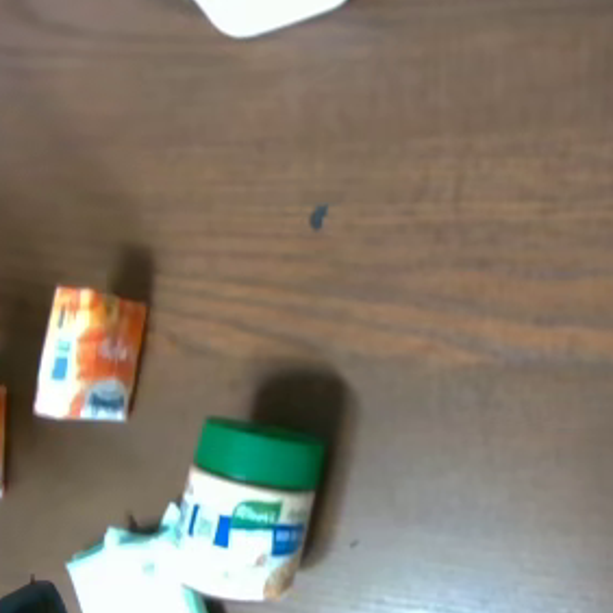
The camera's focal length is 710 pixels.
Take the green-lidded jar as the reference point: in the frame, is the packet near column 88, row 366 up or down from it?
up
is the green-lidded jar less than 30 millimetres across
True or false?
false
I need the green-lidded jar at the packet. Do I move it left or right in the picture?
left
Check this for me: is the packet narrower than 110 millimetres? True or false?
true
